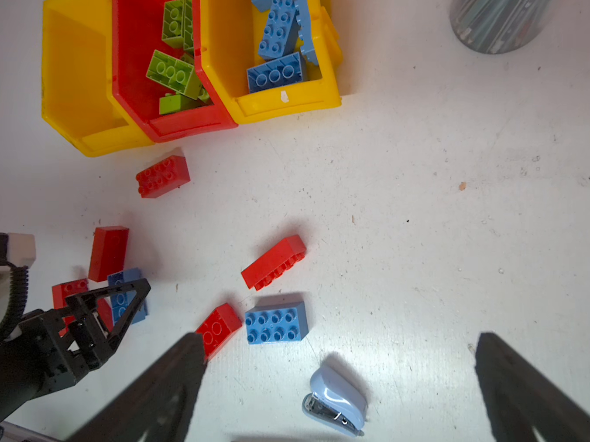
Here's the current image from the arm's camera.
Printed on a clear overhead transparency and flipped over, which side of the stray blue brick seen at (x=275, y=324) would the red lego seen at (x=167, y=175) show up on, right or left?
right
In the camera view, is neither 'the gripper is right of the red lego seen at (x=167, y=175)' nor 'the red lego seen at (x=167, y=175) is left of the gripper' false?
yes
